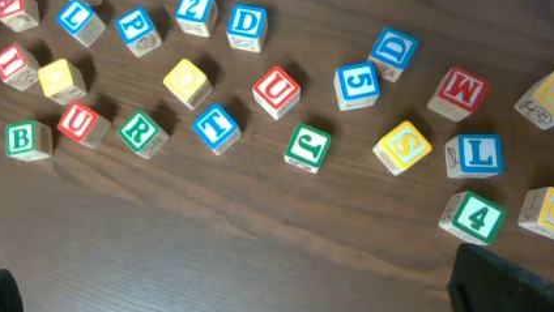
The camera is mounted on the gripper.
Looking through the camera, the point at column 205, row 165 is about 0.381 meters away.
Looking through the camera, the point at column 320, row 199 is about 0.373 meters away.
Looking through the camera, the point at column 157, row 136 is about 0.363 meters away.
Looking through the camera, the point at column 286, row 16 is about 0.405 meters away.
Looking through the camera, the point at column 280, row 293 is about 0.360 meters away.
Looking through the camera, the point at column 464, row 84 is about 0.355 meters away.
